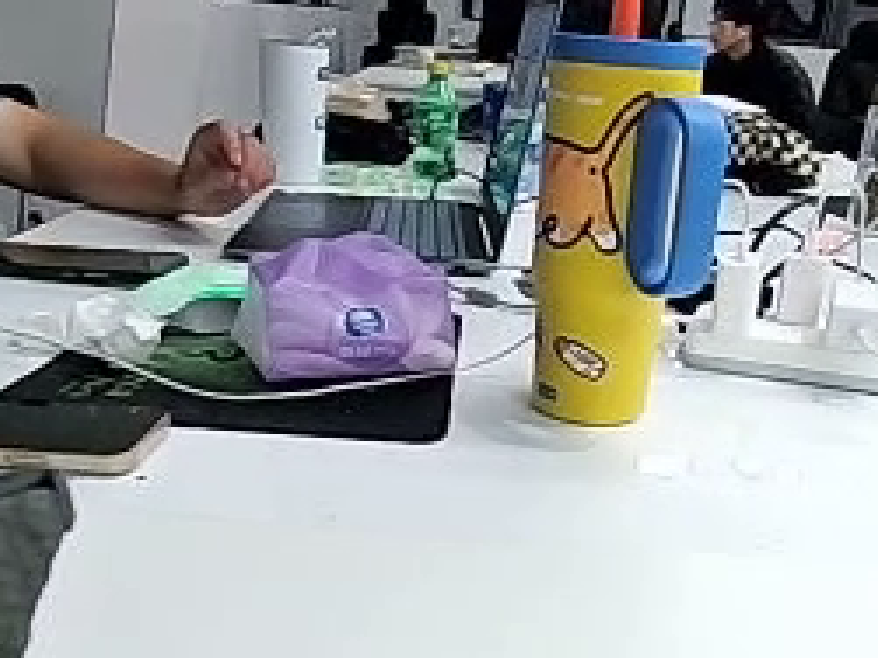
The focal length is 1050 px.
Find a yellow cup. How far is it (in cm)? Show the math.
Pixel: (603, 78)
Edge pixels: (613, 424), (642, 43)
Apparent size = sqrt((642 - 613)^2 + (424 - 43)^2) = 382 px
Real size: about 20.6 cm
Depth = focal length * real size / apparent size = 1050 * 20.6 / 382 = 56.6 cm
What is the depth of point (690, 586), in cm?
43.4
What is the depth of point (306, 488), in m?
0.49
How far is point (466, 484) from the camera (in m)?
0.51
